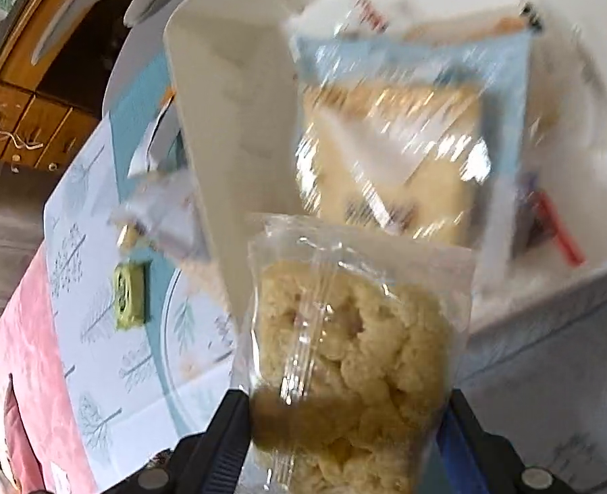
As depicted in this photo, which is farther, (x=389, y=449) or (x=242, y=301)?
(x=242, y=301)

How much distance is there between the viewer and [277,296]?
0.373 ft

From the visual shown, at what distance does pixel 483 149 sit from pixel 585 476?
0.636 feet

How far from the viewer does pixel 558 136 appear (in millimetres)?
205

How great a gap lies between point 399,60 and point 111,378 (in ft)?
1.390

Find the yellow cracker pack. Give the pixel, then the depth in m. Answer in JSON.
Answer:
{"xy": [389, 162], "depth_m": 0.212}

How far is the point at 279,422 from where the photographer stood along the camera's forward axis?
11.0 cm

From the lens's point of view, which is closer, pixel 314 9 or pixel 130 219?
pixel 130 219

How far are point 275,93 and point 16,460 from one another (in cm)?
115.6

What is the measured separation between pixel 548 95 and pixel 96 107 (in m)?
1.481

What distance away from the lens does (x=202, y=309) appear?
0.346m

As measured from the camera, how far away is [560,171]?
205mm

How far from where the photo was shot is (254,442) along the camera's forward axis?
0.375ft

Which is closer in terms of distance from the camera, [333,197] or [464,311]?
[464,311]

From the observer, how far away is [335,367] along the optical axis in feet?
0.343

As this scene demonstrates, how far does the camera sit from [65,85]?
1.208 meters

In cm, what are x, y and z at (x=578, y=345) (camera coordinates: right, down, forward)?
(15.2, 5.2, 18.8)

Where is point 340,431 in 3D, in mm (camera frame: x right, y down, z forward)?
(9, 49, 103)
